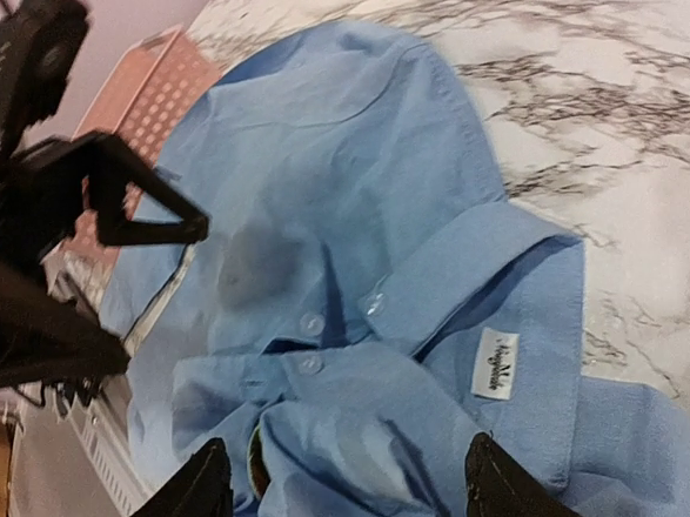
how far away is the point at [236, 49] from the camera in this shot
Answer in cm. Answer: 44.9 centimeters
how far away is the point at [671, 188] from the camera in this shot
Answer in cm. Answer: 15.8 centimeters
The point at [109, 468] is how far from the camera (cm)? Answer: 34.1 centimeters
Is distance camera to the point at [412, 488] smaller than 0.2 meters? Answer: Yes
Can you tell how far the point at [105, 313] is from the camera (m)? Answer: 0.392 meters
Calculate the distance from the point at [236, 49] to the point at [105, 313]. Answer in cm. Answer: 35.6 centimeters
